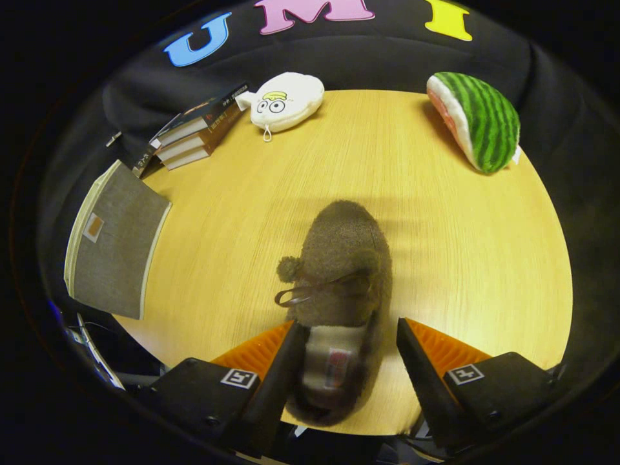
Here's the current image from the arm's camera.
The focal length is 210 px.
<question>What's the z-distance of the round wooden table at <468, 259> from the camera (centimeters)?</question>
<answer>Roughly 18.5 cm.</answer>
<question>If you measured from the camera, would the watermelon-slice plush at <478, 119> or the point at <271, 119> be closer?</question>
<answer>The watermelon-slice plush at <478, 119>.</answer>
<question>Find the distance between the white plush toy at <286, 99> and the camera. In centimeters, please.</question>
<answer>Roughly 32.8 cm.</answer>
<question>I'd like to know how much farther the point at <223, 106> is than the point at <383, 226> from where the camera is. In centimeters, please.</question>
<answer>Roughly 15.2 cm.</answer>
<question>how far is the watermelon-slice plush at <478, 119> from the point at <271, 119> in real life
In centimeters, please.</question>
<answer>Roughly 35.0 cm.</answer>
